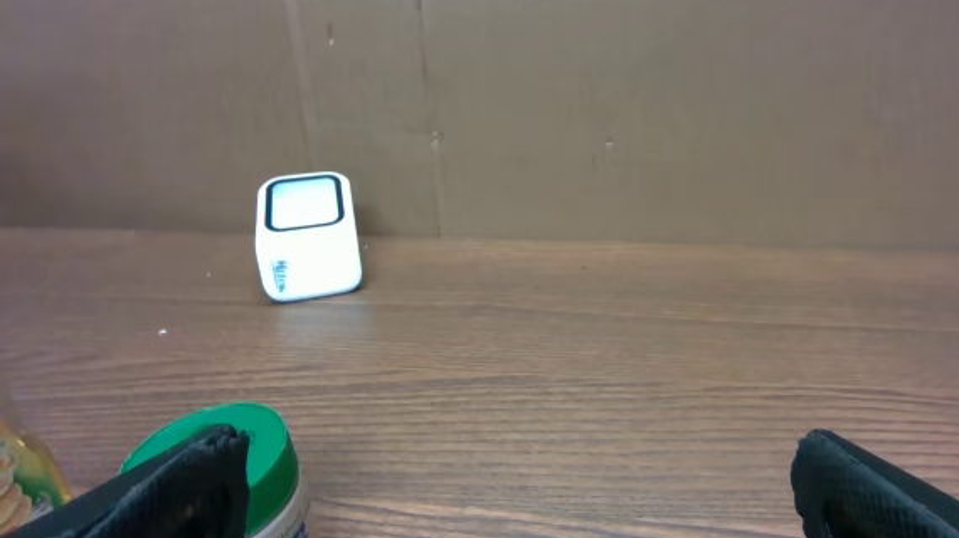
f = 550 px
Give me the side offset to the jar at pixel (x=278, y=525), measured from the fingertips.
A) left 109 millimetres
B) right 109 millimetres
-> A) left 109 millimetres
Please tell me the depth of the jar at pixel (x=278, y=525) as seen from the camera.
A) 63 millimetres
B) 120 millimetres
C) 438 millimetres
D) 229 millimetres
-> D) 229 millimetres
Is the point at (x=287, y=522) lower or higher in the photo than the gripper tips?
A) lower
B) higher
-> A) lower
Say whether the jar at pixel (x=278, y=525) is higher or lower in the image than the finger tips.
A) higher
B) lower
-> B) lower
